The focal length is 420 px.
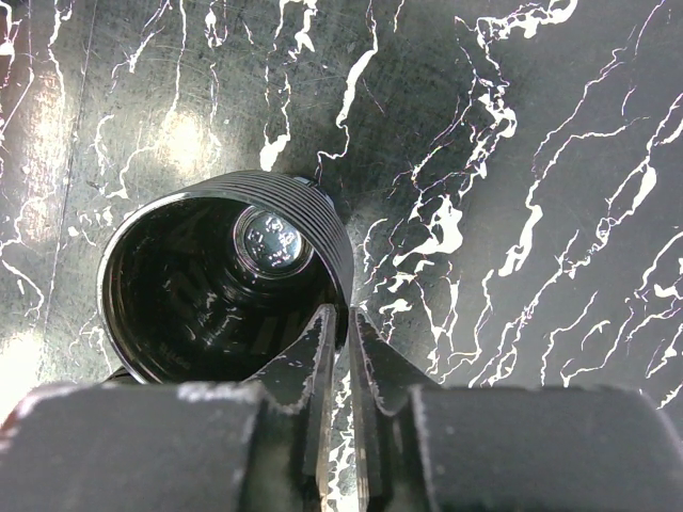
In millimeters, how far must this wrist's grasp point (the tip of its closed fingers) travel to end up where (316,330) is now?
30

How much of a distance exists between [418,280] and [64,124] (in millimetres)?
258

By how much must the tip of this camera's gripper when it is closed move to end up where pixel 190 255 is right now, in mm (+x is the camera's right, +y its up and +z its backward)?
(-71, 22, -46)

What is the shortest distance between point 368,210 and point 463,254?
7.2 cm

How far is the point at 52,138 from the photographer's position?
274 millimetres

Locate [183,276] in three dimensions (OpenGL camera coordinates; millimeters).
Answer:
(-74, -7, -190)

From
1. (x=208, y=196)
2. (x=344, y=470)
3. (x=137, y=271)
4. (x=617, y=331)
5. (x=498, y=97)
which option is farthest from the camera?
(x=344, y=470)

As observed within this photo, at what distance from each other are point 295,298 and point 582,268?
20.1 cm

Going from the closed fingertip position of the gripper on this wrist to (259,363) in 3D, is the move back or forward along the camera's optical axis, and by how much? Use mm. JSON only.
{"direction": "forward", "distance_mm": 35}

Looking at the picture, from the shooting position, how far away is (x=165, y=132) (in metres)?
0.270

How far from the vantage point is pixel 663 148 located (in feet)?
0.854

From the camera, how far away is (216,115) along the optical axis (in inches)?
10.46

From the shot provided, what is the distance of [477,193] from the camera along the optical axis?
274 millimetres

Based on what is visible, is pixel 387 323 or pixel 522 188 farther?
pixel 387 323

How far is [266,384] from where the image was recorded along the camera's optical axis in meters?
0.080

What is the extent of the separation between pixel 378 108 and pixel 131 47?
0.515 feet

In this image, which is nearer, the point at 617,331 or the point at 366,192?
the point at 366,192

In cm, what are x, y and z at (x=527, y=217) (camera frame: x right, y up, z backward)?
(12.1, 2.9, -27.7)

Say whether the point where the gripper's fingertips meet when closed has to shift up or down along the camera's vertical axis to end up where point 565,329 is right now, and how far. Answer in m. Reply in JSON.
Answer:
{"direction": "down", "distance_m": 0.030}

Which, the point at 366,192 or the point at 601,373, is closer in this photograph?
the point at 366,192

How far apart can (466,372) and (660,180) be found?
0.600 ft

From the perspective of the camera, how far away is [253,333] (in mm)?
201

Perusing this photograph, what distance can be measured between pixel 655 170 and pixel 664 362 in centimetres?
14.5

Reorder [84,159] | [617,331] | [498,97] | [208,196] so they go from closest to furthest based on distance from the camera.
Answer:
1. [208,196]
2. [498,97]
3. [84,159]
4. [617,331]

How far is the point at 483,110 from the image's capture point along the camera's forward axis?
0.258m

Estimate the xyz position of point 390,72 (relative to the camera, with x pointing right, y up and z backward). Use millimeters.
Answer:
(27, 115, -254)

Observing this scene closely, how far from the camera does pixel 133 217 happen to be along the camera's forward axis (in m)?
0.137
